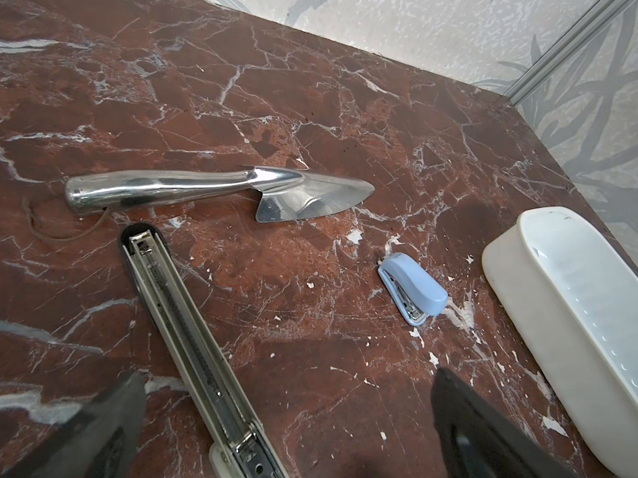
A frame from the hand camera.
Q: Which direction, left or right as seen by the camera, moves the shiny metal trowel horizontally farther from the blue mini stapler at (x=413, y=287)?
A: left
Q: Would shoving the long beige stapler at (x=181, y=320) rightward bring it closer to the middle of the picture?
A: yes
Q: If the blue mini stapler at (x=413, y=287) and the shiny metal trowel swapped places, which one would move leftward in the picture, the blue mini stapler at (x=413, y=287) or the shiny metal trowel?
A: the blue mini stapler
Q: If this image were projected onto a see-through screen, is the long beige stapler at (x=181, y=320) on the left or right for viewers behind the screen?
A: right
